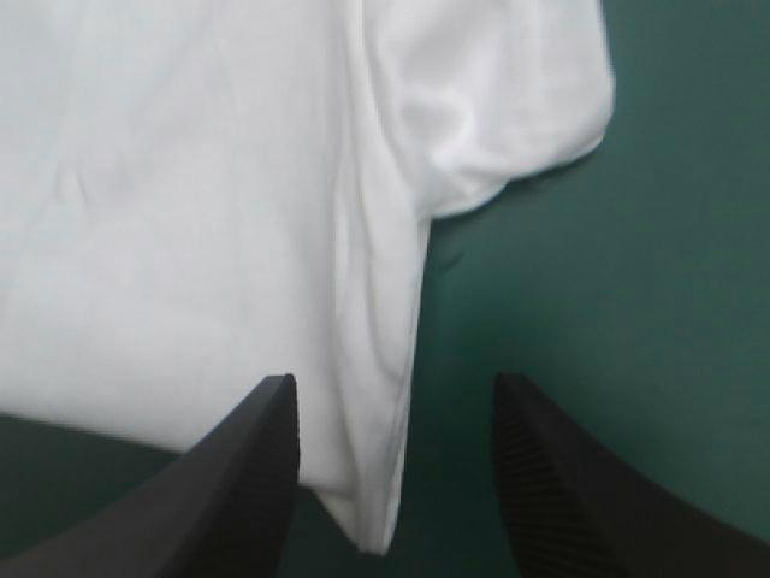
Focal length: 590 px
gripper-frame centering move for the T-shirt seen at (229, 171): 5cm to the left / 4cm up
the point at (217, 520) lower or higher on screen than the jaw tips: lower
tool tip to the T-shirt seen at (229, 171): 9cm
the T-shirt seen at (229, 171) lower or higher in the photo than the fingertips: higher
